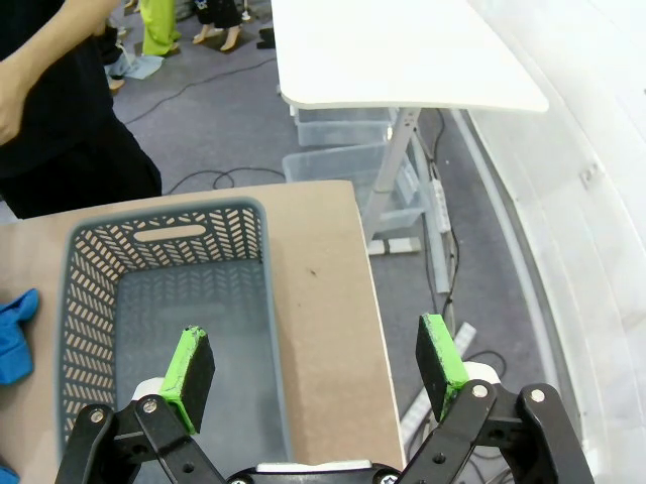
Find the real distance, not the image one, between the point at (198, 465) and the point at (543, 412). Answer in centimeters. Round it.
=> 9 centimeters
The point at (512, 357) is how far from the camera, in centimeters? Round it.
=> 133 centimeters
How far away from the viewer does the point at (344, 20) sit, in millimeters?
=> 745 millimeters
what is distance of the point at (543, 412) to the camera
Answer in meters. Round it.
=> 0.08 meters
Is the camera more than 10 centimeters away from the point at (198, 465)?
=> no
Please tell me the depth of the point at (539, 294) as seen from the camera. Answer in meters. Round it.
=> 1.41 meters
